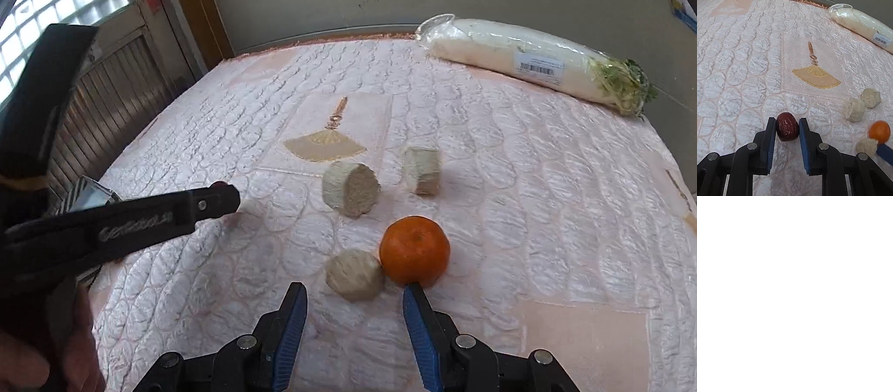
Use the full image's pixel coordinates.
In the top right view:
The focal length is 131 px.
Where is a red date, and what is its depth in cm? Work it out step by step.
Location: (787, 127)
Edge pixels: (784, 112), (790, 141)
Apparent size = √((790 - 784)² + (141 - 112)²) = 30 px
True size ≈ 2.8 cm
Depth = focal length × true size / apparent size = 131 × 2.8 / 30 = 12.2 cm
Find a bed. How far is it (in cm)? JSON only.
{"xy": [725, 54], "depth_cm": 18.3}
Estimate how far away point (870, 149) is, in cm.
12.5
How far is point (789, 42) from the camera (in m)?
0.224
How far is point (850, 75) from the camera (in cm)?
20.7
